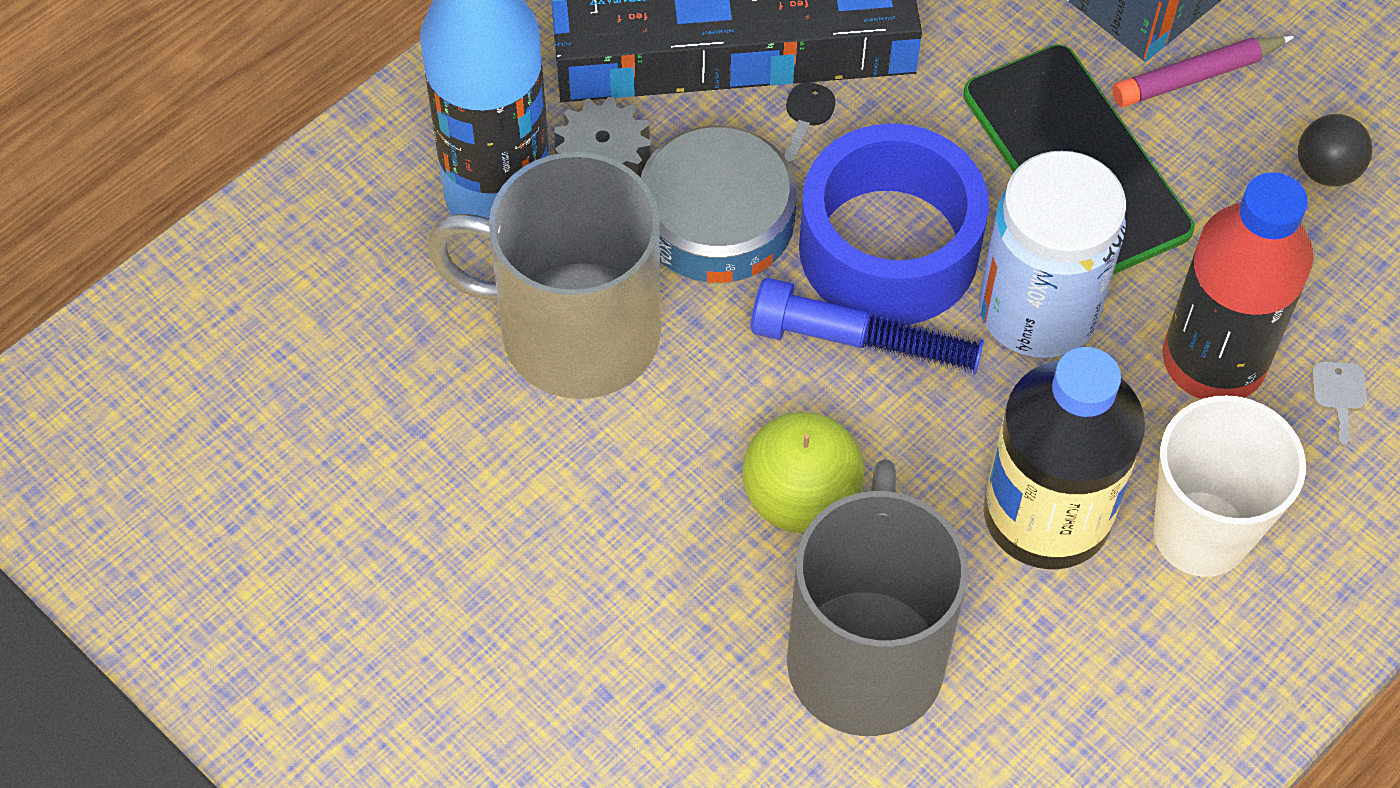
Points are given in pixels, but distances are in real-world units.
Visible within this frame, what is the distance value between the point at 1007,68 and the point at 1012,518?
300 mm

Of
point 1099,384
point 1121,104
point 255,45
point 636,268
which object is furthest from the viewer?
point 255,45

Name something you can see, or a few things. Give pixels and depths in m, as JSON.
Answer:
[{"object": "bottle", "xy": [1063, 460], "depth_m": 1.140}, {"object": "bolt", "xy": [853, 327], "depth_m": 1.270}]

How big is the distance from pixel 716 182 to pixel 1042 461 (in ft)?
0.862

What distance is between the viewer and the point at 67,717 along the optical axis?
117.4cm

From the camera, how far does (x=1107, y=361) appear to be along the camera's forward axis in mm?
1126

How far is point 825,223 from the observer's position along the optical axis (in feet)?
4.177

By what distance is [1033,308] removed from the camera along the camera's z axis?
124.3 cm

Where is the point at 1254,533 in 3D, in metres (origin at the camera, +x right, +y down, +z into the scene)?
(0.268, 0.067, 1.170)

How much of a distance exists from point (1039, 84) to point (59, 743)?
0.639m

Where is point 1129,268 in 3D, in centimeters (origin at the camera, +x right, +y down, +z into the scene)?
(23.4, -6.8, 131.8)

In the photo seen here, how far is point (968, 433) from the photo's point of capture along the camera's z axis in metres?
1.267

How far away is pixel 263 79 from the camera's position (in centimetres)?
243.8

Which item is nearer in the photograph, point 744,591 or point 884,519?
point 884,519

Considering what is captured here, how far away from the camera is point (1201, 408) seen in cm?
118.5

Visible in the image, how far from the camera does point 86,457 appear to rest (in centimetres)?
125.7

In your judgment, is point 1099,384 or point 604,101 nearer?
point 1099,384

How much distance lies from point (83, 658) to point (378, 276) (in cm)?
26.3
